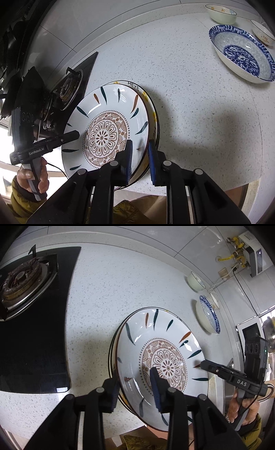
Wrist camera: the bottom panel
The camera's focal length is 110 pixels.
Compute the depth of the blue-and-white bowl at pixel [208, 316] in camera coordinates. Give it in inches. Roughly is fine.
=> Around 15 inches.
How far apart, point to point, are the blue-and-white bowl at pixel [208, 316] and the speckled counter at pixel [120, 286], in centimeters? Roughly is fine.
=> 41 centimeters
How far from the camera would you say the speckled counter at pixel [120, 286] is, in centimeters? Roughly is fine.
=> Its depth is about 22 centimeters.
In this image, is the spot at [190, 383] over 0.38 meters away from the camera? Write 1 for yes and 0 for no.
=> 0
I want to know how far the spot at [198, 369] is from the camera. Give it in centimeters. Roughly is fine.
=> Roughly 20 centimeters from the viewpoint.
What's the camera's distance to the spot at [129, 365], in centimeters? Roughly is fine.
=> Maybe 14 centimeters.
